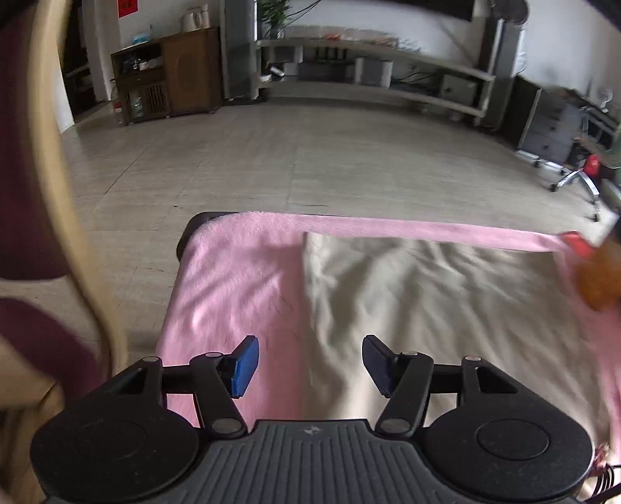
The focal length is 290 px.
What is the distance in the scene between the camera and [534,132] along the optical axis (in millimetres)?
1559

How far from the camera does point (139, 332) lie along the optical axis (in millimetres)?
692

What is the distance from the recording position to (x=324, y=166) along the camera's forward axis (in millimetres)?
1277

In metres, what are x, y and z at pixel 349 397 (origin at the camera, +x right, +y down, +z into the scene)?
(0.029, 0.103, 0.223)

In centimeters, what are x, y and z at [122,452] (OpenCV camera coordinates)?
(-4.2, 3.9, 4.3)

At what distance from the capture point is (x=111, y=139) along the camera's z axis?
5.375ft

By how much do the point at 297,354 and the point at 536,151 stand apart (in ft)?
8.197

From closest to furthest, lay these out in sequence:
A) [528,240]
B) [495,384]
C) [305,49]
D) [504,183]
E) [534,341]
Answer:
[495,384]
[534,341]
[528,240]
[504,183]
[305,49]

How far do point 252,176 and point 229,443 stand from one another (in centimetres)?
125.9

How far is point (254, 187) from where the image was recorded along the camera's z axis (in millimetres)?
1147

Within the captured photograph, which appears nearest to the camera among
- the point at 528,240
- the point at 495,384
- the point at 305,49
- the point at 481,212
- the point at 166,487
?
the point at 166,487

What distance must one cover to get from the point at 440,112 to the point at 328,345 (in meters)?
2.369

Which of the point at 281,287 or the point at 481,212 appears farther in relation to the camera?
the point at 481,212

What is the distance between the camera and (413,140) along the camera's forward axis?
5.131 feet

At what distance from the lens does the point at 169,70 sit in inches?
58.63

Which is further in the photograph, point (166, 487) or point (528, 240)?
point (528, 240)

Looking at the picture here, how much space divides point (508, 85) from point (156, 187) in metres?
2.489

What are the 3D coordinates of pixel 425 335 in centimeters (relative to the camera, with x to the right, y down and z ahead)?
(11.2, 6.5, 27.5)

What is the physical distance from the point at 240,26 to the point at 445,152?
1602 millimetres

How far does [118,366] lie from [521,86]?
8.636 ft

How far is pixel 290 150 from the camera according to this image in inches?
53.96

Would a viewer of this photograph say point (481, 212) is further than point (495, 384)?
Yes

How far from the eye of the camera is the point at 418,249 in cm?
35.2
